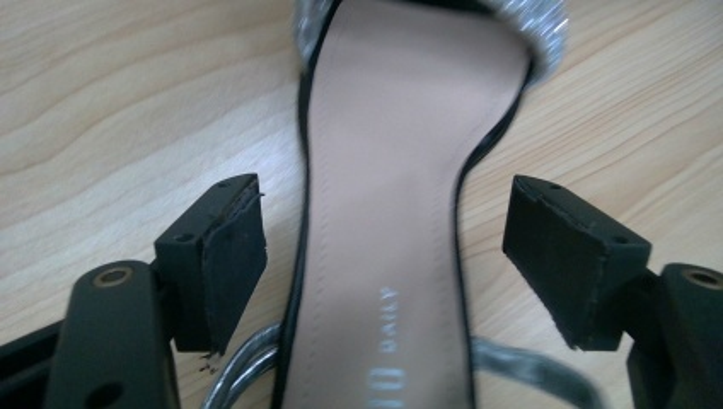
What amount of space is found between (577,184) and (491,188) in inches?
1.64

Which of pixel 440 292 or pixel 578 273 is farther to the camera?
pixel 440 292

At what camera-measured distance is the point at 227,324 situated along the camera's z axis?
3.19 inches

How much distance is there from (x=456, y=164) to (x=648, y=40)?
0.452ft

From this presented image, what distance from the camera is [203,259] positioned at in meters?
0.071

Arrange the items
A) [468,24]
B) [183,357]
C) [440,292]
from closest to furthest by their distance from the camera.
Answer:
[440,292], [183,357], [468,24]

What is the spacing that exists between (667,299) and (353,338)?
0.220 feet

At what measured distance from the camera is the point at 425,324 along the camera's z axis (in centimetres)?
10.1

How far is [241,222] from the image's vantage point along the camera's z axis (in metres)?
0.087

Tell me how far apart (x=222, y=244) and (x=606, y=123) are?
17.6cm

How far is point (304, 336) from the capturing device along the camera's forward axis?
0.318 ft

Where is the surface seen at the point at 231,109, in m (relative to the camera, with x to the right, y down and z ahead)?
(-0.049, -0.036, 0.140)

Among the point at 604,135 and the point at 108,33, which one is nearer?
the point at 108,33

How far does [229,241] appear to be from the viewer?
0.265ft

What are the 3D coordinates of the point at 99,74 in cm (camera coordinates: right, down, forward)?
(-9.5, -4.7, 13.3)

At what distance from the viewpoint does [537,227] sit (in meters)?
0.090

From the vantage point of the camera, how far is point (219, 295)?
0.252 ft
